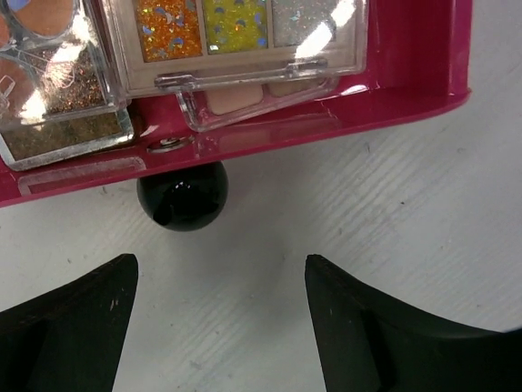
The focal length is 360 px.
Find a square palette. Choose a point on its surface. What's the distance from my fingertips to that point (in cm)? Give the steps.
Where the fingertips would meet: pixel (219, 262), depth: about 14.9 cm
Square palette: pixel (175, 45), depth: about 10.3 cm
Ahead = object depth - fingertip depth = 10.3 - 14.9 = -4.6 cm
Right of the fingertips: about -1.1 cm
Down from the fingertips: about -6.8 cm
Total distance = sqrt(ahead^2 + right^2 + down^2) = sqrt((-4.6)^2 + (-1.1)^2 + (-6.8)^2) = 8.3 cm
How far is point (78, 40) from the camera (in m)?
0.101
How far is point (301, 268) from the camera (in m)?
0.179
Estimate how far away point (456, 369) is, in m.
0.050
